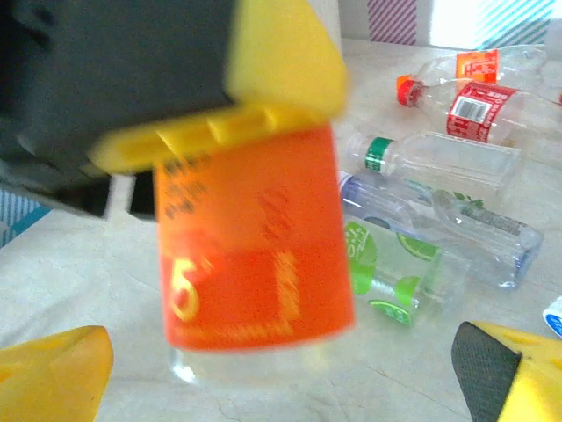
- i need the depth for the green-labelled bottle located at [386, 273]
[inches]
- Measured from the camera, the green-labelled bottle located at [386, 273] is 9.9 in away.
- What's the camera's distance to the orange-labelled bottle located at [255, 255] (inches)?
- The orange-labelled bottle located at [255, 255] is at a depth of 3.2 in.
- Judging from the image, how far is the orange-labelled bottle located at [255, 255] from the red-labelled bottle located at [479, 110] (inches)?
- The segment joining the orange-labelled bottle located at [255, 255] and the red-labelled bottle located at [479, 110] has a length of 13.7 in.
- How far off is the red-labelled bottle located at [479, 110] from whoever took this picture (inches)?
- In camera coordinates, the red-labelled bottle located at [479, 110] has a depth of 13.3 in.
